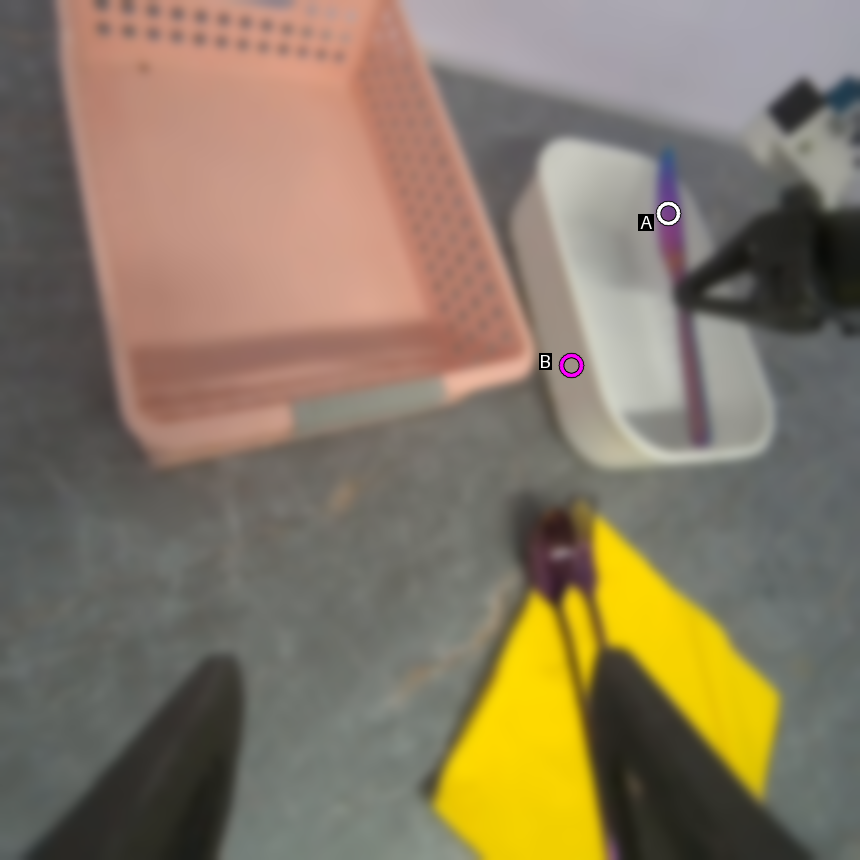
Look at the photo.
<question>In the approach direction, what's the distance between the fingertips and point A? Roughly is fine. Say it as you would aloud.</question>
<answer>thirty-six centimetres</answer>
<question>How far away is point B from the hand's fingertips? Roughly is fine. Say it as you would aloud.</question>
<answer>thirty-one centimetres</answer>
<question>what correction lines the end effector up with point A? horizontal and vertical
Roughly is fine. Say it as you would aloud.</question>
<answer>right twenty centimetres; up zero centimetres</answer>
